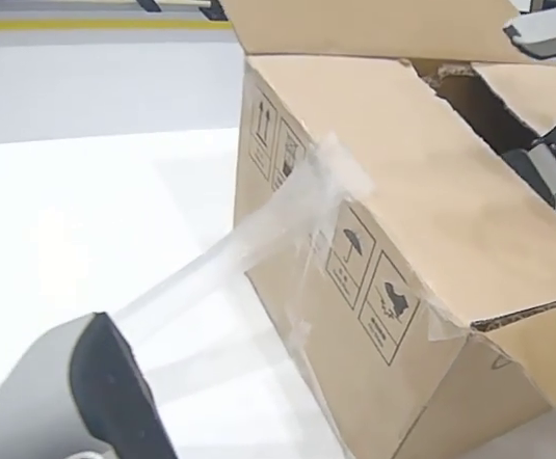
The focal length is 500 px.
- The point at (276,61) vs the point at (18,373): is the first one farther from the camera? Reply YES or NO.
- YES
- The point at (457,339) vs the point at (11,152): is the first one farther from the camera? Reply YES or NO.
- NO
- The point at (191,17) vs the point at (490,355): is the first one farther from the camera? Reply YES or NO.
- YES
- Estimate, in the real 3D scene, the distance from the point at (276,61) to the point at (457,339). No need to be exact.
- approx. 22 cm
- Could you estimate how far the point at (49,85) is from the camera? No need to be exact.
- approx. 191 cm
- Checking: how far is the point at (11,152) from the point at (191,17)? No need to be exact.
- approx. 225 cm
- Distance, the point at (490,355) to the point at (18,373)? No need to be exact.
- approx. 18 cm
